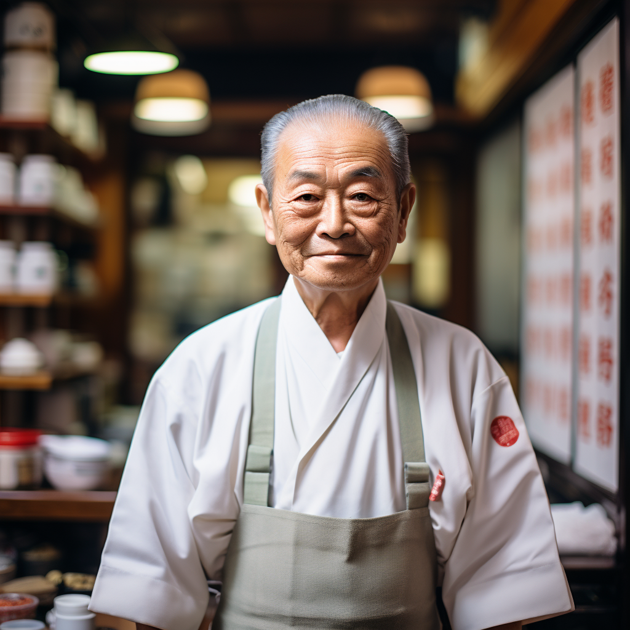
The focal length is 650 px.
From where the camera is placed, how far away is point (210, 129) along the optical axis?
5031mm

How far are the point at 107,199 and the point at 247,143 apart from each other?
116 centimetres

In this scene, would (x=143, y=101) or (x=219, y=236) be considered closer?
(x=143, y=101)

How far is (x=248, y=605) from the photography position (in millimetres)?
1399

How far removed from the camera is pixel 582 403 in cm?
264

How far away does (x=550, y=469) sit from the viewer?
3.01 m

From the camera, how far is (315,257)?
138 centimetres

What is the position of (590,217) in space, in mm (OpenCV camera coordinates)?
(1087, -385, 2549)

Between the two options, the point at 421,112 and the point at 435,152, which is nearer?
the point at 421,112

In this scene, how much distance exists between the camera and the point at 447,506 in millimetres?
1419

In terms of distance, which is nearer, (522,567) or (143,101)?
(522,567)

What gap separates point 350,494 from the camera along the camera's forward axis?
140 centimetres

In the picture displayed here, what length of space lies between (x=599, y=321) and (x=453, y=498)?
137cm

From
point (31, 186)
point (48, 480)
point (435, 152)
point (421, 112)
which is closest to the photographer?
point (48, 480)

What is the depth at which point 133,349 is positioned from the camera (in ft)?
16.8

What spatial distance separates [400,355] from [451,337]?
0.14 meters

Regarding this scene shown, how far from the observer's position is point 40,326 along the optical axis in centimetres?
336

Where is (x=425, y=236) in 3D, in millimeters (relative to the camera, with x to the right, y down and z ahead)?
(883, -627, 5160)

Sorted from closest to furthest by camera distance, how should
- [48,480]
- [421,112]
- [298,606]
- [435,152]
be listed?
[298,606] < [48,480] < [421,112] < [435,152]

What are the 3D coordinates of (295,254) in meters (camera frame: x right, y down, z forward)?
(-0.04, -0.13, 1.40)

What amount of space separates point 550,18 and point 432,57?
2422 mm

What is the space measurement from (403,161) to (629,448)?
1.29m

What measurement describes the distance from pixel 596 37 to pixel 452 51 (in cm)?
267
